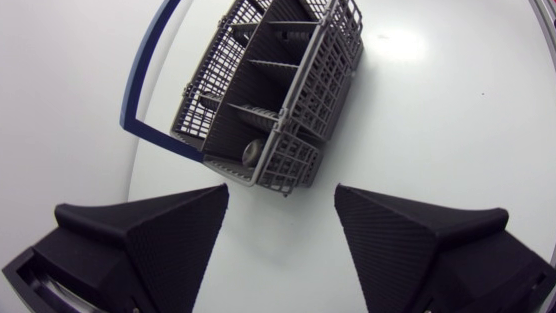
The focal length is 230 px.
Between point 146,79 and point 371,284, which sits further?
point 146,79

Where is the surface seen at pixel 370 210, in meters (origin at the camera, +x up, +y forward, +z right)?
(-0.019, 0.072, 0.032)

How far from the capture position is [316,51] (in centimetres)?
17.6

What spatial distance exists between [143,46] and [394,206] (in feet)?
0.578

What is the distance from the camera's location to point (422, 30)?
0.223 meters

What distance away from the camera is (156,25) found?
0.419 ft

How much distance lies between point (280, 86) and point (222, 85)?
0.276 ft

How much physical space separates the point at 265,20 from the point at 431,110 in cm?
21.3

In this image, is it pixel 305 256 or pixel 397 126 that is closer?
pixel 397 126

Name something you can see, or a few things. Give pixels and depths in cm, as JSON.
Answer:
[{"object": "basket", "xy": [270, 81], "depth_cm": 25.3}]

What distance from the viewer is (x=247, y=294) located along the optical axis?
0.295m

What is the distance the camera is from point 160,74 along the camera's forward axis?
0.563 m

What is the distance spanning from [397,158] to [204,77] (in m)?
0.250

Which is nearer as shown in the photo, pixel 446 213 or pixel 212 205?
pixel 446 213

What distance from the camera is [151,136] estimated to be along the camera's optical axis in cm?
16.1

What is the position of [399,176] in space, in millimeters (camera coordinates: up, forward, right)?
(-25, 224, 133)

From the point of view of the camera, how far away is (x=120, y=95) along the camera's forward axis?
1.625 feet

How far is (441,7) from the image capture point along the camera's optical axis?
20.7cm
